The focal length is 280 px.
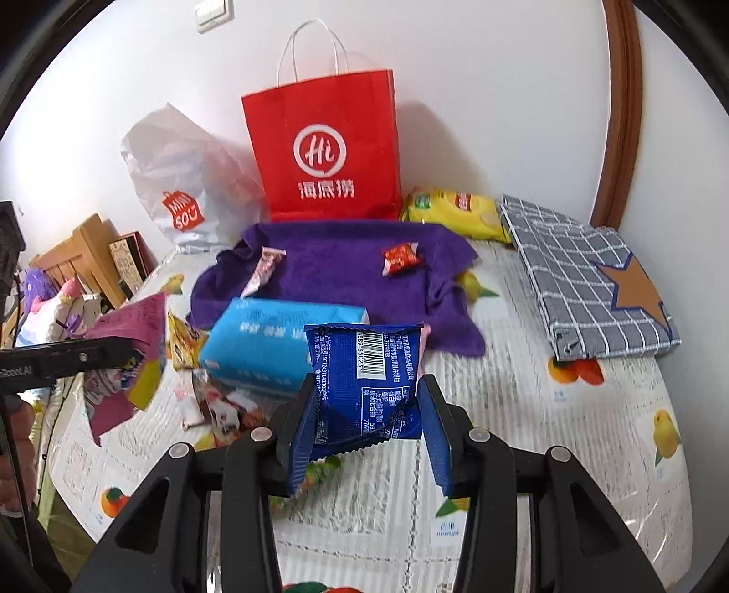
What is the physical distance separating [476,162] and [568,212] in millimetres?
246

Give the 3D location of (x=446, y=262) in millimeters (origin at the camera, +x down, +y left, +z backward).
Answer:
(-60, -96, -343)

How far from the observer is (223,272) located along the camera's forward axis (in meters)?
0.37

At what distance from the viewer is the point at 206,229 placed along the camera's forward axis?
17.59 inches

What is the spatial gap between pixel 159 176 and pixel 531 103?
674mm

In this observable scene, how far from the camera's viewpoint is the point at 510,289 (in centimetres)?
34.6

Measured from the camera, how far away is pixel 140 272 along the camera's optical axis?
681 mm

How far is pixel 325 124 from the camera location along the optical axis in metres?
0.33

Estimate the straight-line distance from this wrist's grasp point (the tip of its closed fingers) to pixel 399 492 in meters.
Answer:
0.13

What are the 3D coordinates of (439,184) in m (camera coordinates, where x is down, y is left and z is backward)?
(-0.245, -0.135, -0.496)

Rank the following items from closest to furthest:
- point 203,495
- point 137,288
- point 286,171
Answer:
point 203,495 → point 286,171 → point 137,288

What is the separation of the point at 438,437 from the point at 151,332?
18.2 centimetres

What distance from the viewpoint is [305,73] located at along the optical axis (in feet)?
1.20

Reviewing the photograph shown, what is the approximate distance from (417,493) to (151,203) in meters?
0.64

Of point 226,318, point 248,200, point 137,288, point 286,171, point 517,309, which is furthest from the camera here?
point 137,288

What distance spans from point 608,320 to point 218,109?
76.5 cm

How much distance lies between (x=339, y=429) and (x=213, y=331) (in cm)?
21.3

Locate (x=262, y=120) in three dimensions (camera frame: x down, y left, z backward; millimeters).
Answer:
(-289, 165, -332)

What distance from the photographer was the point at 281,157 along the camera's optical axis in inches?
14.92

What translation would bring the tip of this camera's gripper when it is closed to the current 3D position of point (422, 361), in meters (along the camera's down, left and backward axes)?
(0.015, -0.052, -0.153)

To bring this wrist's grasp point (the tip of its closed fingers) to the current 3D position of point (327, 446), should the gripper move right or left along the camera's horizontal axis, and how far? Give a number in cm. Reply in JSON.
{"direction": "left", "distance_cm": 1.8}

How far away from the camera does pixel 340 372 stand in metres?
0.11

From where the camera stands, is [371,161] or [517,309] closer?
[517,309]

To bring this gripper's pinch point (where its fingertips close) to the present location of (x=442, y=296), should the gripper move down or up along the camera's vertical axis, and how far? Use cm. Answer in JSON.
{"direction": "up", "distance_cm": 5.1}

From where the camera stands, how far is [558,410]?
22.0 centimetres

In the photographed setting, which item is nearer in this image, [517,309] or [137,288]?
[517,309]

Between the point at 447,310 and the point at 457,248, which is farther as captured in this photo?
the point at 457,248
